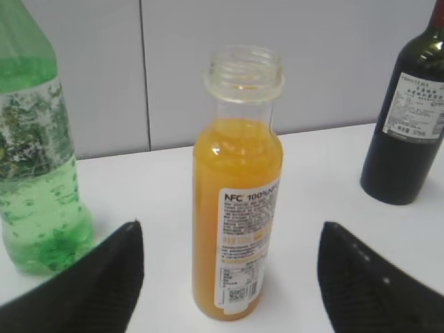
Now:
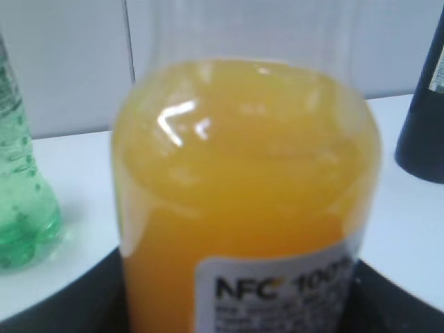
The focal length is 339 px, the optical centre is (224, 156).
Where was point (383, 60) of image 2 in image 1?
[357, 94]
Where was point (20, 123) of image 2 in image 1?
[72, 165]
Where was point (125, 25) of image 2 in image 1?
[140, 70]
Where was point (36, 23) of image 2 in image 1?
[69, 70]
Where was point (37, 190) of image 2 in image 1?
[79, 211]
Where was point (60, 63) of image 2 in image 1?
[86, 101]
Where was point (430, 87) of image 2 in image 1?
[383, 130]
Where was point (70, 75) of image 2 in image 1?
[94, 110]
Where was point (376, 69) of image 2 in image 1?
[351, 100]
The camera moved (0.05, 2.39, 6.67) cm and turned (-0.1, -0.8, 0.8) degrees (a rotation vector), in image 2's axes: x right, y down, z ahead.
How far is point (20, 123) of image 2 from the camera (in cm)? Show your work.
Same point in image 1: (72, 165)
Lens distortion: small
With the camera's turn undone = (72, 165) rotated by (0.1, 0.8, -0.8) degrees = (78, 166)
Disparity in x = 78 − 20 = 58 px
Pixels from centre = 78 − 224 = -146 px
Depth = (focal length × move right − pixels from centre × move ahead) ÷ disparity = (339 × 0.05 − (-146) × 6.67) ÷ 58 = (16.95 − (-973.82)) ÷ 58 = 990.77 ÷ 58 = 17.1 cm
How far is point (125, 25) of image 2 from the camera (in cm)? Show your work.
Same point in image 1: (140, 70)
Lens distortion: small
With the camera's turn undone = (140, 70) rotated by (0.1, 0.8, -0.8) degrees = (144, 71)
Disparity in y = 71 − 25 = 46 px
Pixels from centre = 71 − 156 = -85 px
Depth = (focal length × move down − pixels from centre × move ahead) ÷ disparity = (339 × 2.39 − (-85) × 6.67) ÷ 46 = (810.21 − (-566.95)) ÷ 46 = 1377.16 ÷ 46 = 29.9 cm
